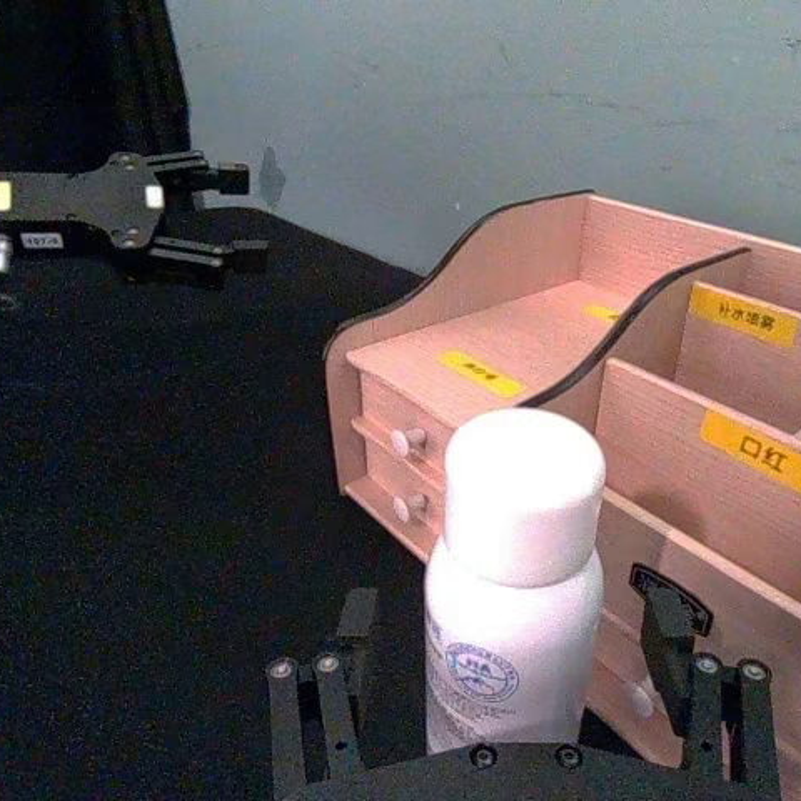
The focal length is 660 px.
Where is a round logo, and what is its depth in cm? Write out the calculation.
Pixel: (484, 675)
Edge pixels: (454, 644), (506, 696)
Size in pixels = √((506 − 454)² + (696 − 644)²) = 74 px
True size ≈ 1.8 cm
Distance from the camera = focal length × true size / size in pixels = 660 × 1.8 / 74 = 16.1 cm
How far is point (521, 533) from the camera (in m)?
0.13
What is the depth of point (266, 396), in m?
0.44
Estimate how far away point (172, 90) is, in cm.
88.0
